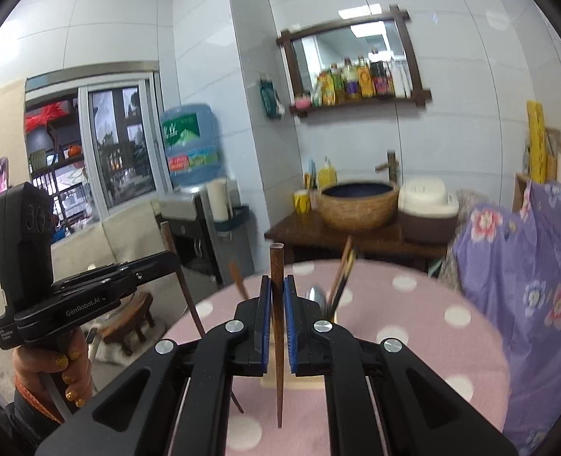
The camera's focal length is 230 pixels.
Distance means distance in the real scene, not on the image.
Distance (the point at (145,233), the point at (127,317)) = 0.60 m
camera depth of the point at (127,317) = 0.53 m
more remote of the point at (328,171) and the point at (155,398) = the point at (328,171)
